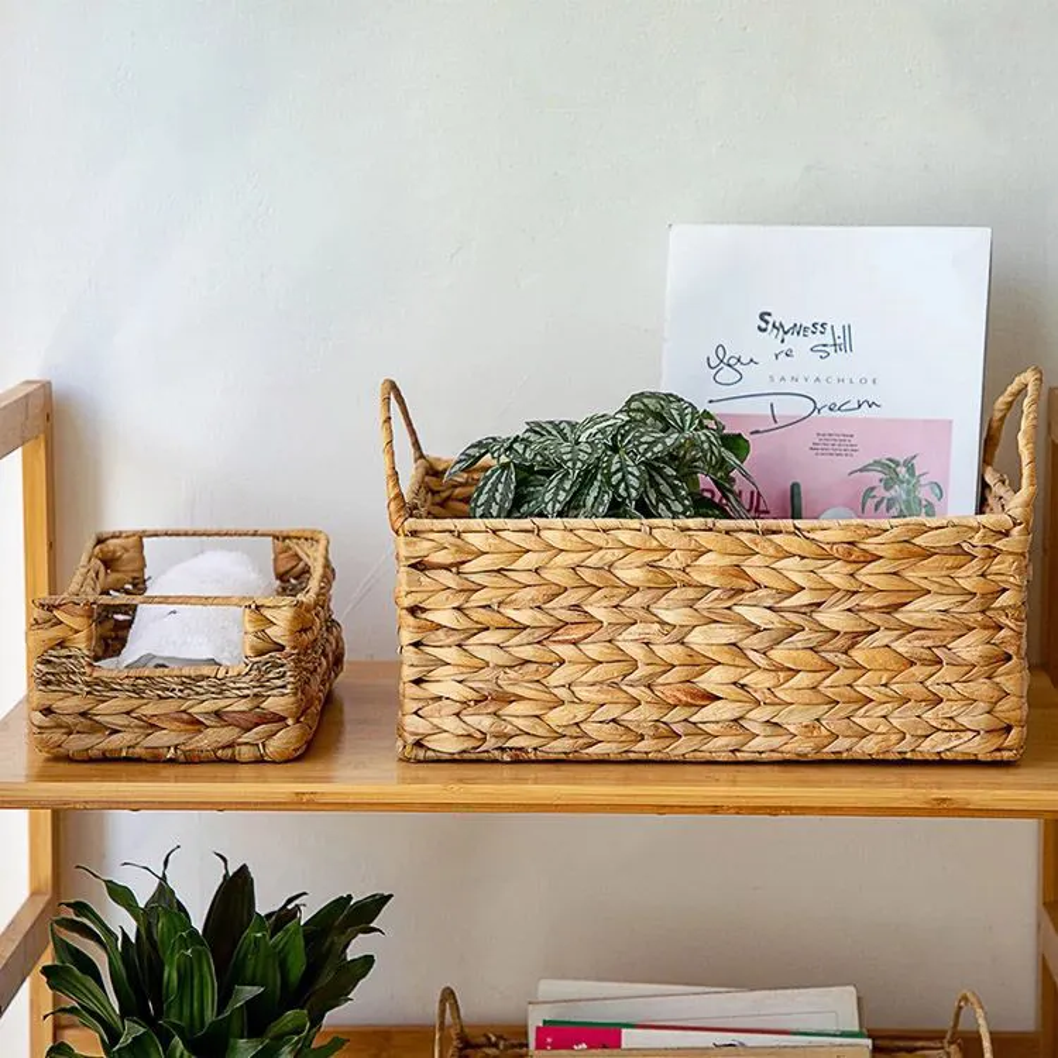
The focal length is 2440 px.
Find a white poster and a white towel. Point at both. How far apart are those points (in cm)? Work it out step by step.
White poster: at (837, 360), depth ~ 164.7 cm
White towel: at (195, 621), depth ~ 157.0 cm
Gap across the image ~ 45.7 cm
Depth gap = 164.7 - 157.0 = 7.7 cm
Total distance = sqrt(gap across the image**2 + depth gap**2) = sqrt(45.7**2 + 7.7**2) = 46.3 cm
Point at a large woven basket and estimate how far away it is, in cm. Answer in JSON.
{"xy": [714, 628], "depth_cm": 148.2}
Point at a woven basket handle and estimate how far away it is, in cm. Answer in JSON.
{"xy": [1023, 435], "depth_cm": 148.5}
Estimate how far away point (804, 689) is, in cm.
149.1
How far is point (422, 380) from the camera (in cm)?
175.2
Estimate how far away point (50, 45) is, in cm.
171.3
